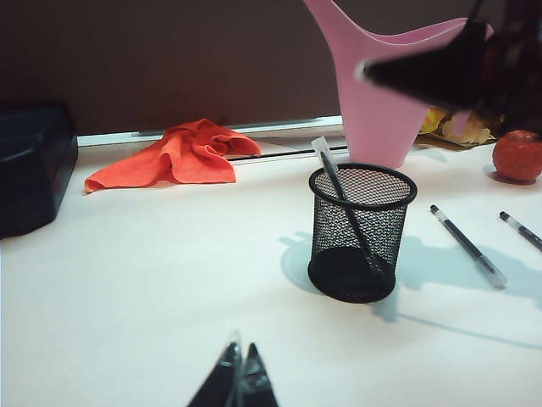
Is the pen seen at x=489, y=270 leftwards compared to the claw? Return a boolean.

false

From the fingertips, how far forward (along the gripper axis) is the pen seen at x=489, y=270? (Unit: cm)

~23.5 centimeters

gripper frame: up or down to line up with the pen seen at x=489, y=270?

down

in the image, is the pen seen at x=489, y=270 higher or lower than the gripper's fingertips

higher

